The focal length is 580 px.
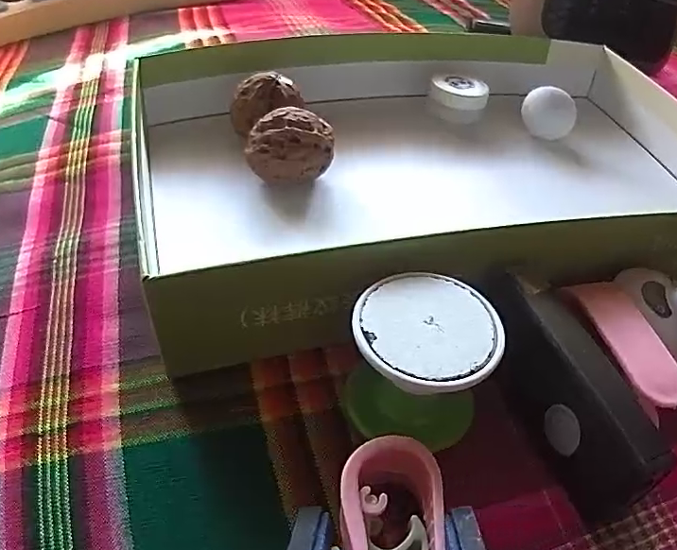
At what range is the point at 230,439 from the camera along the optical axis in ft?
0.456

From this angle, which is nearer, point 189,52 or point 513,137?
point 189,52

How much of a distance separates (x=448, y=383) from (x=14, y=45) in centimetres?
40.9

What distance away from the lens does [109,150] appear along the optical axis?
0.771 feet

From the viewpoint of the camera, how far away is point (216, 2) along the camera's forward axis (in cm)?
40.4

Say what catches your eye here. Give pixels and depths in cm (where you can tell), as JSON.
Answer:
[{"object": "black block", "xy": [582, 416], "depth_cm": 12.2}, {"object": "pink hair clip", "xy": [390, 529], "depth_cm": 11.2}, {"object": "white disc", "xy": [460, 94], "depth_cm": 24.4}, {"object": "white ball", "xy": [549, 113], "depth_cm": 24.7}, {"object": "box", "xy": [157, 208]}]

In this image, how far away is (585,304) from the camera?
0.489ft

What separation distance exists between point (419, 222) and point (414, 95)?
3.95 inches

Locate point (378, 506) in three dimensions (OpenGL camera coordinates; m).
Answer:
(0.008, -0.047, -0.112)

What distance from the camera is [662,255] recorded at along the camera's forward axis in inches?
6.89

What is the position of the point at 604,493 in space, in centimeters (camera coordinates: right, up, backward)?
(6.2, -4.9, -11.8)

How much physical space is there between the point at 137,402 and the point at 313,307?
5.3 centimetres

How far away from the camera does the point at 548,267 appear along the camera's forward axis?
16.0cm

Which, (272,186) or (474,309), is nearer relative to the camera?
(474,309)

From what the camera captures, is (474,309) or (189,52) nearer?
(474,309)

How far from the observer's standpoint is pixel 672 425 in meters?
0.147

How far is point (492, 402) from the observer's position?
0.151m

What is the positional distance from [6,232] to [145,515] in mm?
133
